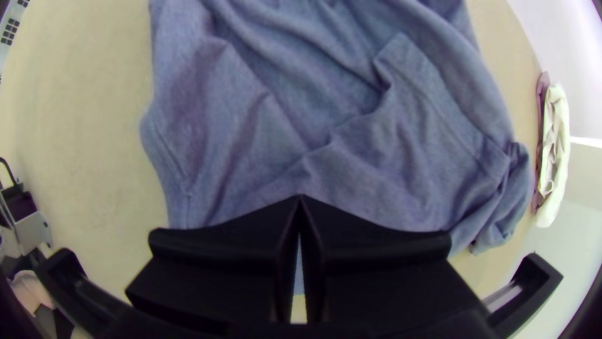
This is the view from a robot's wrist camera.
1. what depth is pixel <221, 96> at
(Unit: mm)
115 mm
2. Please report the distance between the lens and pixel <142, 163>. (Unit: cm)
12.4 cm
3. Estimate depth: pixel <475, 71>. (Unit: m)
0.111 m
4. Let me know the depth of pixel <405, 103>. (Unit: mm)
140 mm
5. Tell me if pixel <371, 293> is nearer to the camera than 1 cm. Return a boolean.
False
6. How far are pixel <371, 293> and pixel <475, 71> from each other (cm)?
15.8 cm
